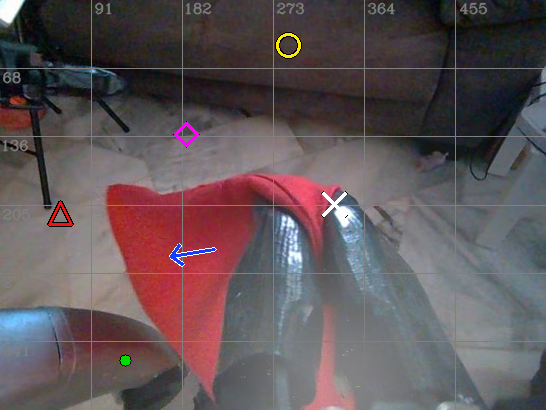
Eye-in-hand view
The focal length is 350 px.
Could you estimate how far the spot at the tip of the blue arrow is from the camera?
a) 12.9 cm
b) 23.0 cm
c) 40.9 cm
a) 12.9 cm
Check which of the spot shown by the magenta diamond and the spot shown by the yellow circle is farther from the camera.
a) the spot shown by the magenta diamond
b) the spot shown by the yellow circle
a) the spot shown by the magenta diamond
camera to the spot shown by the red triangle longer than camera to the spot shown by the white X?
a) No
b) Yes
b) Yes
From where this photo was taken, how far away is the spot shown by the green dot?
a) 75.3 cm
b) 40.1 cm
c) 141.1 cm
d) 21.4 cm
b) 40.1 cm
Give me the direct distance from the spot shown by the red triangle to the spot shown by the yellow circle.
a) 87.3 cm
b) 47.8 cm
a) 87.3 cm
